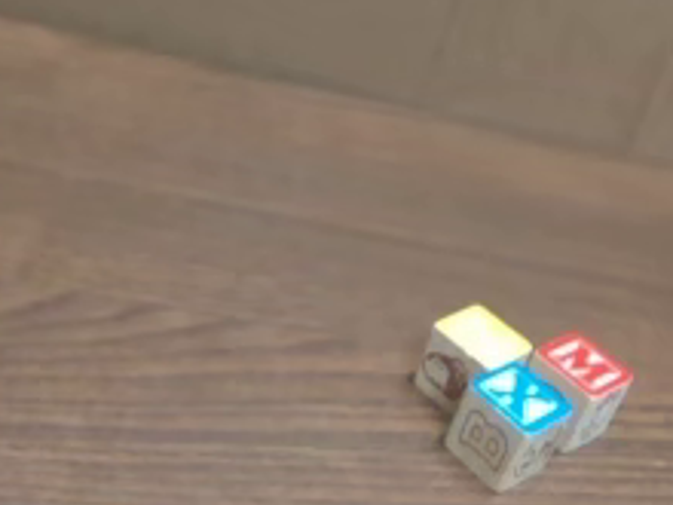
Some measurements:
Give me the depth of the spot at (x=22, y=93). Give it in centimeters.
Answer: I'd say 51.1 cm.
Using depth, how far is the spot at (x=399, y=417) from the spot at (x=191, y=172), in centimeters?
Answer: My estimate is 17.9 cm.
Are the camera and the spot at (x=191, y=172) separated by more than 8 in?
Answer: yep
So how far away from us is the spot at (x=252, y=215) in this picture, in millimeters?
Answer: The camera is 474 mm from the spot at (x=252, y=215).
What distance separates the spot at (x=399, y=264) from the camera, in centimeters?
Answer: The spot at (x=399, y=264) sits about 47.2 cm away.
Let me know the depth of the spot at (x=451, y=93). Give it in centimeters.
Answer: I'd estimate 64.0 cm.
